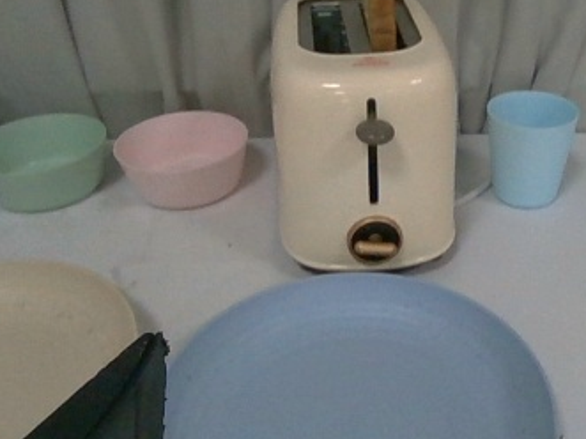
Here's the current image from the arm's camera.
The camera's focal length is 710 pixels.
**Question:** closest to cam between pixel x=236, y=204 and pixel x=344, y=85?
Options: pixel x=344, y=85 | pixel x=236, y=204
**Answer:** pixel x=344, y=85

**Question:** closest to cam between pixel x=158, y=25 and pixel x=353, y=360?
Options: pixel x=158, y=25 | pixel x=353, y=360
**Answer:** pixel x=353, y=360

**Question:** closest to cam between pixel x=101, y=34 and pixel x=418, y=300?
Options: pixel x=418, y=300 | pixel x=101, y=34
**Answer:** pixel x=418, y=300

